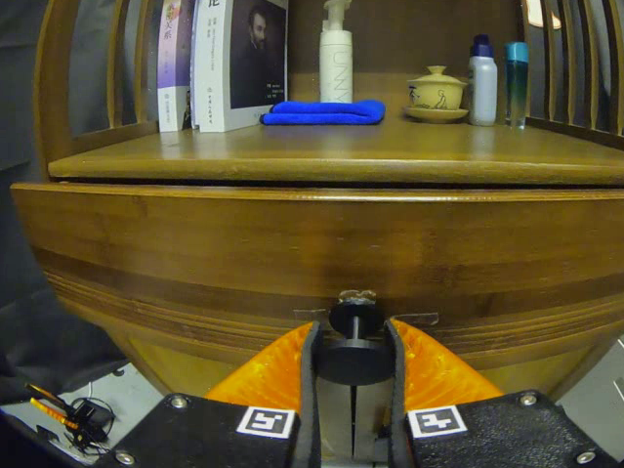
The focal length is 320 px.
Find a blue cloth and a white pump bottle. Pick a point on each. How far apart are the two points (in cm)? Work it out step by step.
Blue cloth: at (293, 111), depth ≈ 36.1 cm
White pump bottle: at (337, 38), depth ≈ 36.2 cm
Gap across the image ≈ 12.6 cm
Depth gap = 36.2 - 36.1 = 0.1 cm
Straight-line distance = √(gap across the image² + depth gap²) = √(12.6² + 0.1²) = 12.6 cm
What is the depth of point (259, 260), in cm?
15.4
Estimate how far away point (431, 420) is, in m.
0.062
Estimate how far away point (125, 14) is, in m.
0.231
